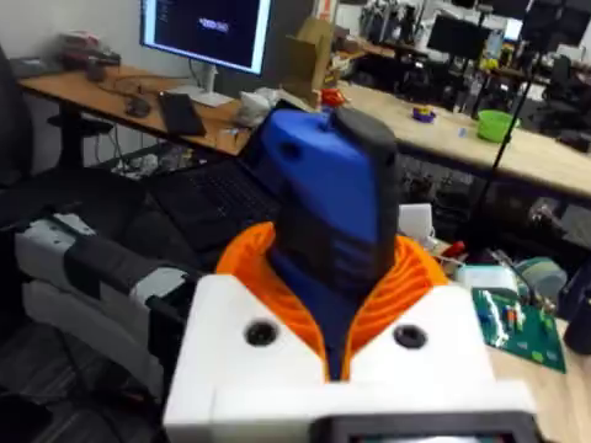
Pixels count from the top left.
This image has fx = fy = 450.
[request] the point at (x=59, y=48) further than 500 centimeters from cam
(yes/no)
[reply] No
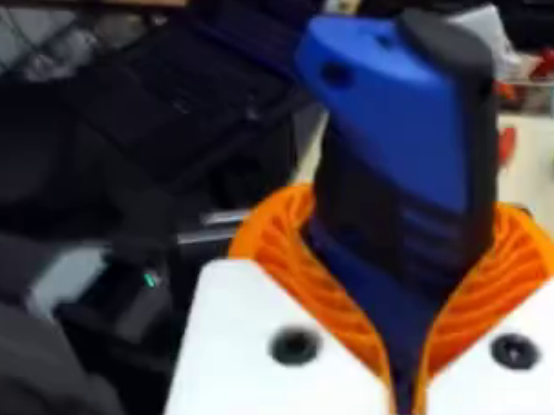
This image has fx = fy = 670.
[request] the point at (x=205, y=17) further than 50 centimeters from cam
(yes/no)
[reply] Yes
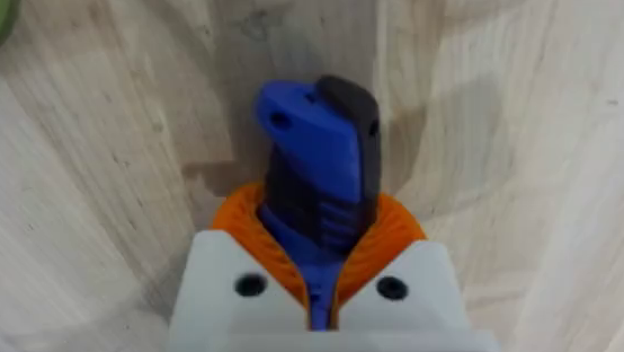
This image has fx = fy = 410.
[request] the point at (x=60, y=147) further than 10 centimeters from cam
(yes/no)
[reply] Yes
